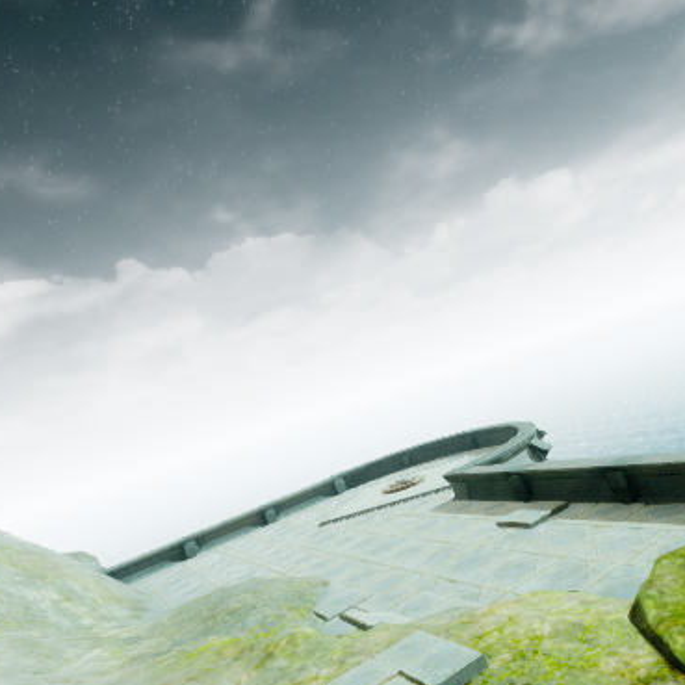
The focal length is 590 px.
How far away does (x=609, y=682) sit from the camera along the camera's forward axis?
640 centimetres

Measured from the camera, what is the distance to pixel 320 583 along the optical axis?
1560cm

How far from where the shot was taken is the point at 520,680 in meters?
7.10

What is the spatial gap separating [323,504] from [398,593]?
1686cm

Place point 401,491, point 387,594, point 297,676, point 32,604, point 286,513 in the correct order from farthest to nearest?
point 286,513
point 401,491
point 32,604
point 387,594
point 297,676

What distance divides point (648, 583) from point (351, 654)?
4505 mm

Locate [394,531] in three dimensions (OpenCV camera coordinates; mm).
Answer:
(1745, 5659, 19027)

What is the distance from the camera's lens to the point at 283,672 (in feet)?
32.9

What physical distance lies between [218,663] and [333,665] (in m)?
3.00

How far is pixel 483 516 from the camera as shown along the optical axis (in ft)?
55.6

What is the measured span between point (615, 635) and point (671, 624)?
80 centimetres

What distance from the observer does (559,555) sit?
12.0m

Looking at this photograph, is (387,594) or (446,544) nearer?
(387,594)

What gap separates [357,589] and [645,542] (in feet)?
20.7

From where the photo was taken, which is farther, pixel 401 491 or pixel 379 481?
pixel 379 481

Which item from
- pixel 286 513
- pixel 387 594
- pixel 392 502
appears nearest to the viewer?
pixel 387 594

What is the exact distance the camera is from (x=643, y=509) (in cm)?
1278

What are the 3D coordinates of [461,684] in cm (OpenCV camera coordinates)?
(145, 392, 740)

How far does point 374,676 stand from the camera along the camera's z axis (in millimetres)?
8088

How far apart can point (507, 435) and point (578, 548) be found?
15704mm

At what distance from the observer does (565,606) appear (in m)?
8.68

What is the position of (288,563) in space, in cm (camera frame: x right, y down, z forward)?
(-153, 681, 2006)

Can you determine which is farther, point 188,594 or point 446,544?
point 188,594
